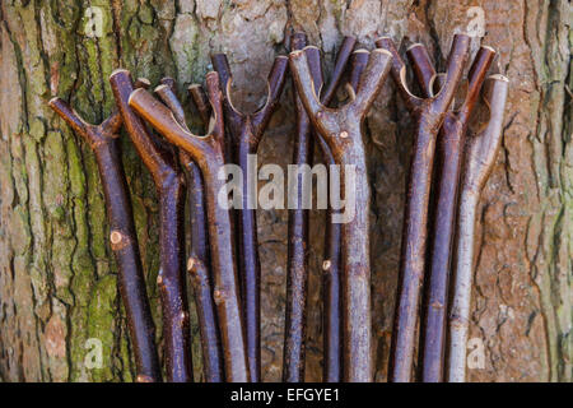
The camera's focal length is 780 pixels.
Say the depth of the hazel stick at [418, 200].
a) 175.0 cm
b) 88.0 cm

b)

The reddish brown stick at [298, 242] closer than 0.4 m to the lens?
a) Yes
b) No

b)

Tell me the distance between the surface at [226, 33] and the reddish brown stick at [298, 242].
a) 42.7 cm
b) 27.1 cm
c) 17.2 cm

b)

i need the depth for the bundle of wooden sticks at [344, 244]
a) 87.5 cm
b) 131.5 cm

a)

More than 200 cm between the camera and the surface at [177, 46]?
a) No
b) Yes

a)

